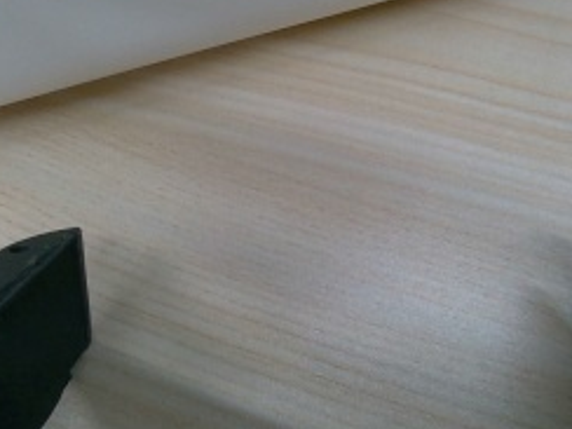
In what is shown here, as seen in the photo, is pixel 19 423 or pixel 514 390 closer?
pixel 19 423

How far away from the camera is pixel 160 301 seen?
128 millimetres

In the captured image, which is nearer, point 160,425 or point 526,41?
point 160,425

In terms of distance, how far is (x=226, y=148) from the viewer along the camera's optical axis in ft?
0.474

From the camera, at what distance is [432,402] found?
0.378 ft

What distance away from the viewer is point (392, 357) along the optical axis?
120 millimetres

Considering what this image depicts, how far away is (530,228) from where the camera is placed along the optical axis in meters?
0.131

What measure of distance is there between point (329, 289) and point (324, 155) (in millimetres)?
38

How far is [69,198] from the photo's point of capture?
14.1 cm

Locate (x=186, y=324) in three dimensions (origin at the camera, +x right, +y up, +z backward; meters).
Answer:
(-0.024, -0.027, -0.125)

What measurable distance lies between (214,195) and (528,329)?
8.5cm

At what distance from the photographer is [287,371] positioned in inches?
4.70

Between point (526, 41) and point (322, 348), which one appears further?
point (526, 41)

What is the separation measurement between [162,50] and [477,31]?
0.314ft

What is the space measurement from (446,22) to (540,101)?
38 mm

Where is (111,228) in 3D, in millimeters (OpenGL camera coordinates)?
(-47, -4, -136)

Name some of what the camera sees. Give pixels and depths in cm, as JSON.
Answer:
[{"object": "white bin wall", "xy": [78, 8], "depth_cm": 13.2}]

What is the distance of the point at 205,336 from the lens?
0.124m
